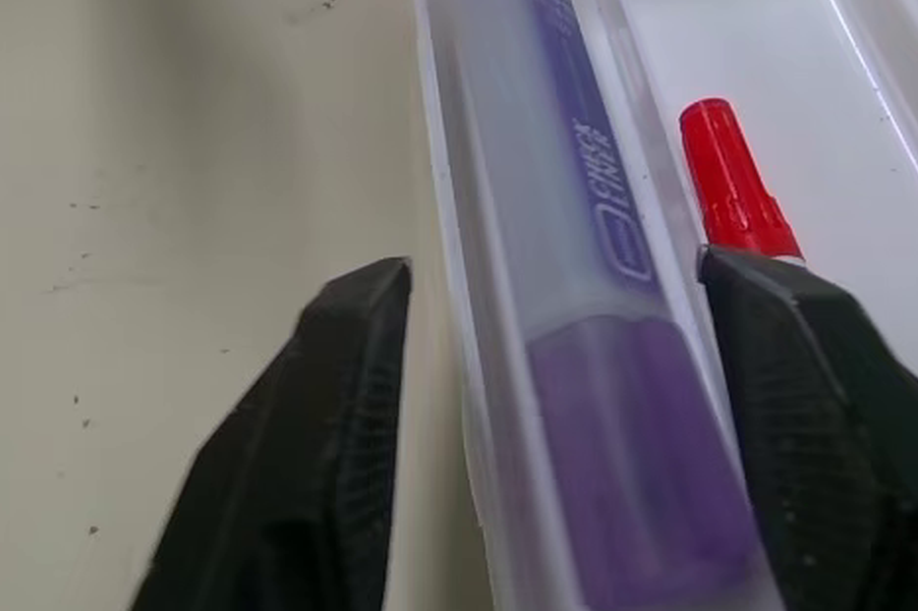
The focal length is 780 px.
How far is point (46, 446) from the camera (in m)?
0.126
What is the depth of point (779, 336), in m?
0.079
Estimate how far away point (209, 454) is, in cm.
6.8
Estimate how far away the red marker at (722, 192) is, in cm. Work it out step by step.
True size: about 1.1 cm
Edge pixels: (699, 204), (759, 175)
Size in pixels = sqrt((759 - 699)^2 + (204 - 175)^2) = 67 px
Distance = focal length * true size / size in pixels = 780 * 1.1 / 67 = 12.8 cm
